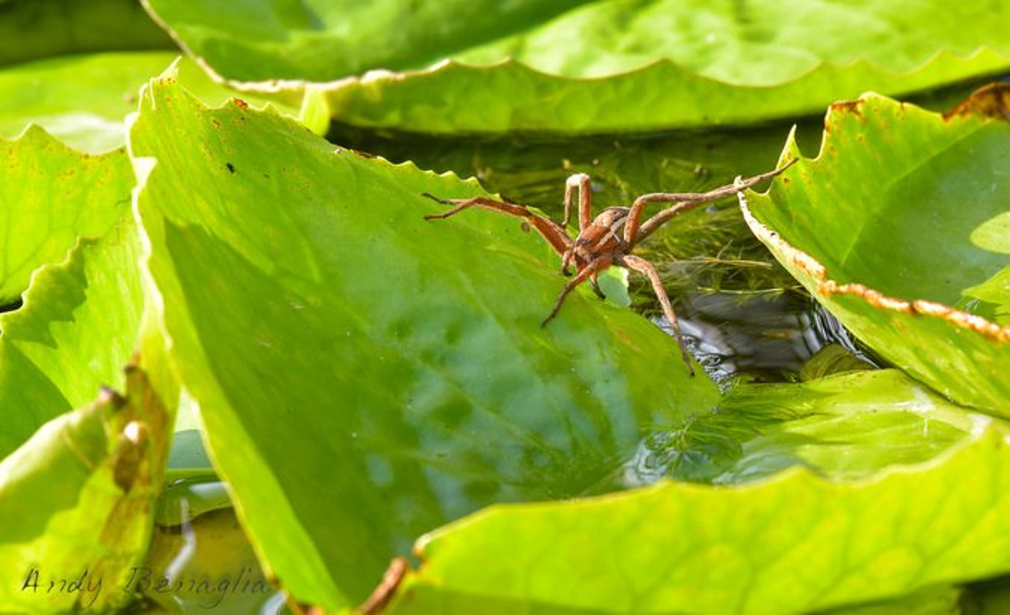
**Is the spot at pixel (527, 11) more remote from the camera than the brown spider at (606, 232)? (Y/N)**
Y

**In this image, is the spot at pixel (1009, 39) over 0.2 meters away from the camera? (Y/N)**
Y

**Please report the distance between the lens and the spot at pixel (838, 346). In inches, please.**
10.5

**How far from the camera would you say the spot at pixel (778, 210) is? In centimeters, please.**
24.9

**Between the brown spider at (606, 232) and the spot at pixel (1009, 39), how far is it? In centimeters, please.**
13.1

